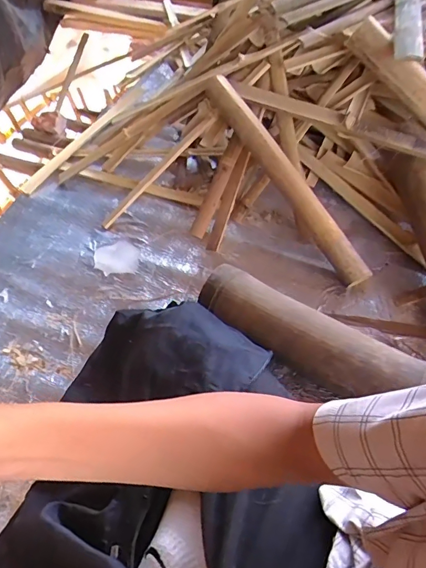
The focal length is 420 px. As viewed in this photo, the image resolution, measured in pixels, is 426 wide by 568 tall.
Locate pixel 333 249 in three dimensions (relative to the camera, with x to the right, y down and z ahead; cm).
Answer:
(22.9, -6.5, 80.1)

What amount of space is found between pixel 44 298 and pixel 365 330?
2.060ft

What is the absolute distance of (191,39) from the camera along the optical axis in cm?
131.2

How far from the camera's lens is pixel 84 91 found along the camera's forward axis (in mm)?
1908

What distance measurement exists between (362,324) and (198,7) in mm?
1184

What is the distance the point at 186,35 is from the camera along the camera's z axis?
1271 millimetres

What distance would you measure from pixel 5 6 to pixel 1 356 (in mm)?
1065

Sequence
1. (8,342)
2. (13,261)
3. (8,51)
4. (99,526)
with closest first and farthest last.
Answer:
(99,526), (8,342), (13,261), (8,51)

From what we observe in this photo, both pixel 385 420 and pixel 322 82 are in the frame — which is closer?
pixel 385 420

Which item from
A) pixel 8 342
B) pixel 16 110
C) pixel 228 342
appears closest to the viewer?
pixel 228 342

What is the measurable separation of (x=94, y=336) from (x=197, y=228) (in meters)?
0.343

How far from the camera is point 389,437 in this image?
30.4 cm

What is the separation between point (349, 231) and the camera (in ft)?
2.933

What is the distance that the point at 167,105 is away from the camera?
1.004 meters

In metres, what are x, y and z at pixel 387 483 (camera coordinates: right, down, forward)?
(0.127, 0.146, 0.311)

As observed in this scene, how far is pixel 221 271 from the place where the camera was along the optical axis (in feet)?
2.471

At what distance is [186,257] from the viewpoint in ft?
2.933

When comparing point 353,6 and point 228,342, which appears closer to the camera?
point 228,342

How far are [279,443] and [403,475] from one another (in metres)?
0.098

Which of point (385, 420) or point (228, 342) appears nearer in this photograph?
point (385, 420)

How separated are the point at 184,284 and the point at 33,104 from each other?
136.1cm

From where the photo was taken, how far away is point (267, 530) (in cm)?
45.5

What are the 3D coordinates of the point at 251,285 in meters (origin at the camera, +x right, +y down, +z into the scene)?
(0.066, 0.003, 0.728)
